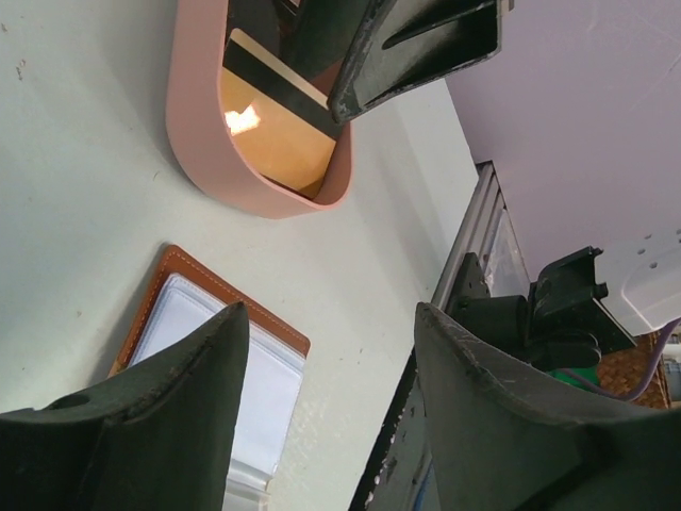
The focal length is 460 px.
- How far back from the lens is the surface at <512, 480>, in cm? Leave out the unit.
= 6.7
- How far back from the lens is the surface at <84, 66>, in cm? Leave out the unit.
= 18.5
- How far back from the lens is the surface at <511, 214>, in cm? Leave out the unit.
= 72.0
- How far back from the lens is the surface at <324, 178>, in cm? Leave out the unit.
= 26.7
